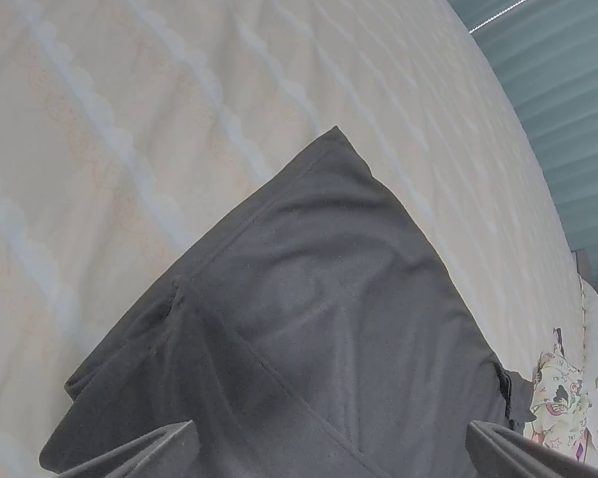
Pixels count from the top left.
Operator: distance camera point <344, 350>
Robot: around 8 in
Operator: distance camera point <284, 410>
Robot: around 6 in
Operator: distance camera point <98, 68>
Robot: around 6 in
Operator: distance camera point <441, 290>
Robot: around 11 in
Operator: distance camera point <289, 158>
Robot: around 9 in
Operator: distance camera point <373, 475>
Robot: around 7 in
